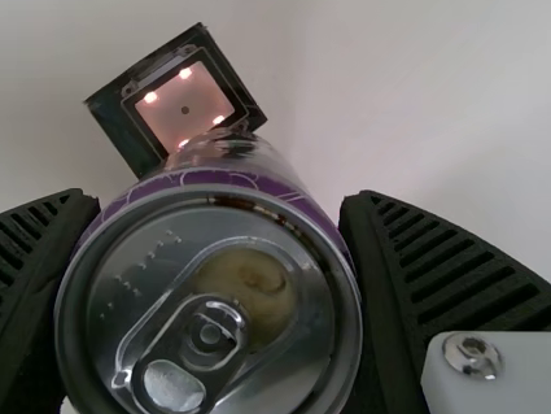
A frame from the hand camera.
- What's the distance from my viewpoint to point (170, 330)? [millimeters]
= 94
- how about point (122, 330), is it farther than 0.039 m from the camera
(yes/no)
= yes
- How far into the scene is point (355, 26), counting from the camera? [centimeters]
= 24.6
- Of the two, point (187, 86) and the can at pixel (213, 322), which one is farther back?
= point (187, 86)
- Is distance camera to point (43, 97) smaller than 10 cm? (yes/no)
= no
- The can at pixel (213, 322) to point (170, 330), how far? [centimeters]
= 0.8
